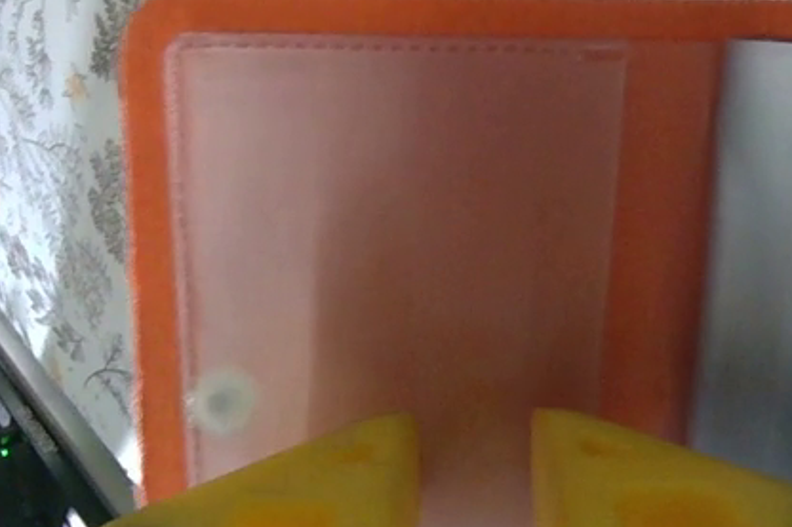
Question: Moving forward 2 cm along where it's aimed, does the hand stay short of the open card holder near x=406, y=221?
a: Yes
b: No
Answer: b

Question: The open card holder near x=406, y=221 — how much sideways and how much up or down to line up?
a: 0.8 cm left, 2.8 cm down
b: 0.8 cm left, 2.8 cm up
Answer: b

